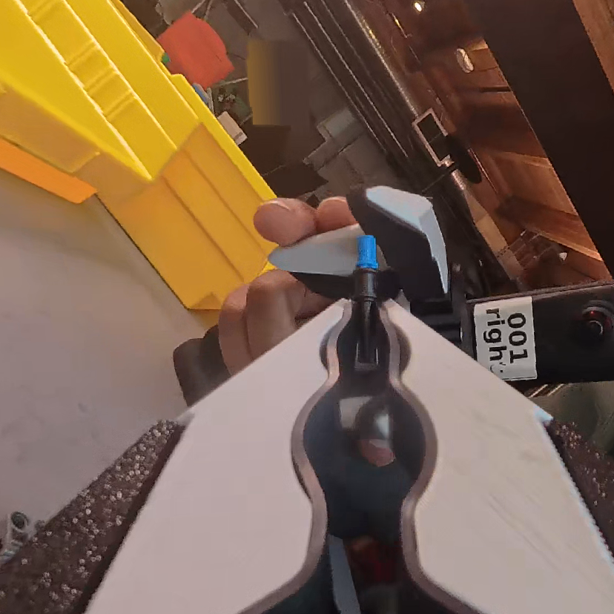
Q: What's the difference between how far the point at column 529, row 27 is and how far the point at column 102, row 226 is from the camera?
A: about 134.5in
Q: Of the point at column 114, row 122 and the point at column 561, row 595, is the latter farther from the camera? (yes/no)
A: no
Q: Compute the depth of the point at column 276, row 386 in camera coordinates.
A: about 4.1in
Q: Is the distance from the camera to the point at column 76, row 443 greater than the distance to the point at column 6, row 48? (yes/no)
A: no
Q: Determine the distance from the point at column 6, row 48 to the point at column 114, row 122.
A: about 3.7in
